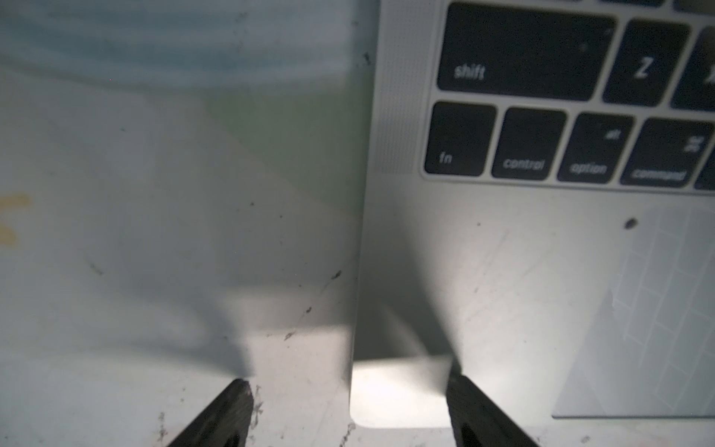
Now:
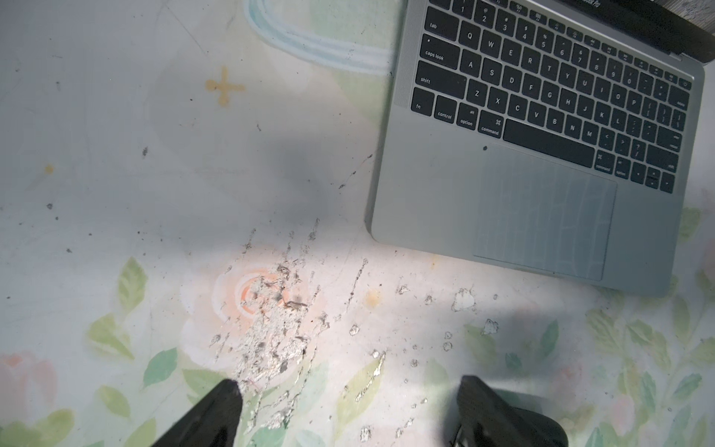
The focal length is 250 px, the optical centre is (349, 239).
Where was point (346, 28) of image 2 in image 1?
out of view
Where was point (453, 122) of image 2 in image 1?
[546, 176]
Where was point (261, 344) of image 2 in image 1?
out of view
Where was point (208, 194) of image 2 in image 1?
[70, 380]
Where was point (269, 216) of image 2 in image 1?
[177, 394]
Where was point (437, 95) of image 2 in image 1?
[507, 109]
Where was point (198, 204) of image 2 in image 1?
[62, 394]
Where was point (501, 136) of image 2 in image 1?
[688, 187]
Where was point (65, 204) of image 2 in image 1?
out of view
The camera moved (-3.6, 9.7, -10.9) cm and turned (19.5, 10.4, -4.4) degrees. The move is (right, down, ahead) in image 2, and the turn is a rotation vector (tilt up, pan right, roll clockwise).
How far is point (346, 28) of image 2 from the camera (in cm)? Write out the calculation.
Same point in image 1: out of view, so can't triangulate
Depth ≈ 17.8 cm
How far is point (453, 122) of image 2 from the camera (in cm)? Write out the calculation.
Same point in image 1: (546, 176)
Lens distortion: small, but non-square pixels can throw off triangulation
Depth ≈ 19.1 cm
